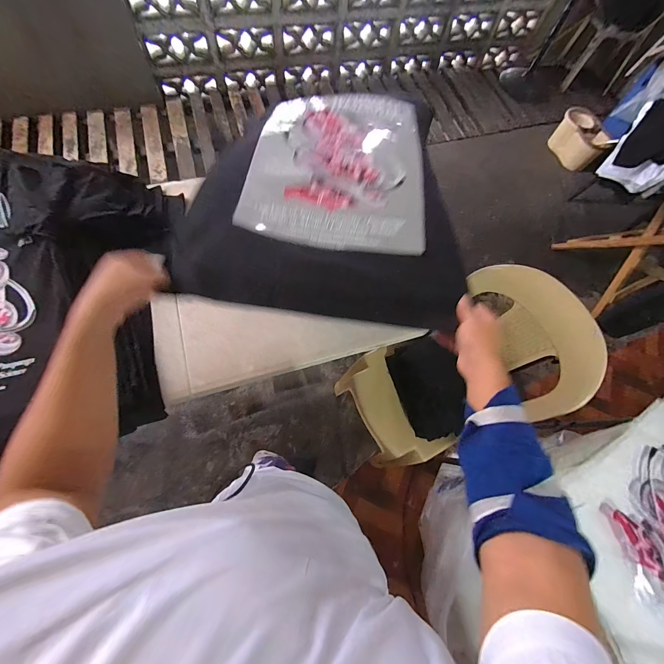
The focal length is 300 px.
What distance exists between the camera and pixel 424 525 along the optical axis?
117.0 centimetres

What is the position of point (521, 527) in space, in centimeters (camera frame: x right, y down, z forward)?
(18.4, 19.0, 29.1)

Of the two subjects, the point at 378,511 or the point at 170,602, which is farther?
the point at 378,511

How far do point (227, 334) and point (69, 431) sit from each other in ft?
1.294

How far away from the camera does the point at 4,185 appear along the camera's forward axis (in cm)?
67.8

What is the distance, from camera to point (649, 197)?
72.64 inches

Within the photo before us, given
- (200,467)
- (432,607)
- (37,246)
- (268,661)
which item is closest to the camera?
(268,661)

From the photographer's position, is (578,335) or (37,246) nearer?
(37,246)

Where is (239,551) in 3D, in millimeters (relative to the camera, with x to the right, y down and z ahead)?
(-70, 167, 227)

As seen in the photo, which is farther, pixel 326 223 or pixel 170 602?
pixel 326 223

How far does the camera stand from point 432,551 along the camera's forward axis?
950 millimetres

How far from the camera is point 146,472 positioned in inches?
51.55

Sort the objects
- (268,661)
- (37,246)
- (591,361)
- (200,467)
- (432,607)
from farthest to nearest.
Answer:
(200,467) > (432,607) > (591,361) > (37,246) > (268,661)

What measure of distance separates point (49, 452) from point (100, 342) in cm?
13.1

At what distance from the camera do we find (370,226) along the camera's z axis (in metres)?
0.558

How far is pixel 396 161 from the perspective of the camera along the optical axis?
0.619 meters

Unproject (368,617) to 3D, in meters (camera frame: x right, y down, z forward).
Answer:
(0.029, 0.227, 0.238)

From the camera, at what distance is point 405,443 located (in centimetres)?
98.7

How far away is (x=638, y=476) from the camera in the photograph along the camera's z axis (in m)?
0.701

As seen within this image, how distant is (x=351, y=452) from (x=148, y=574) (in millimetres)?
1312

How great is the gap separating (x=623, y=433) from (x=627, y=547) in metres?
0.245

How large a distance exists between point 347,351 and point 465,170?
77.51 inches

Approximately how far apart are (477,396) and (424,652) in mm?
288
